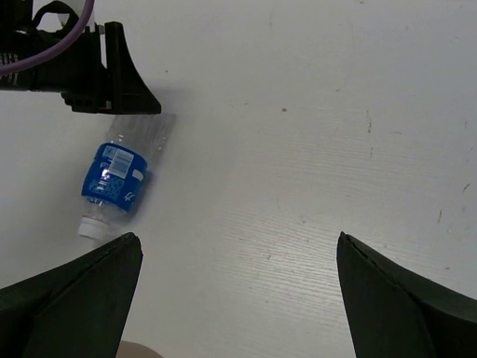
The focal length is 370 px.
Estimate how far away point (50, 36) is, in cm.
36.3
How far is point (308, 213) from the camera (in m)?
0.417
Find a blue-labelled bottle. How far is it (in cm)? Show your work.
Pixel: (115, 176)
Edges: (94, 161), (143, 184)
Size in pixels = sqrt((143 - 94)**2 + (184 - 161)**2) = 54 px
Actual size ~ 6.3 cm
Distance = focal length * actual size / size in pixels = 370 * 6.3 / 54 = 43.2 cm
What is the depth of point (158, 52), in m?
0.578
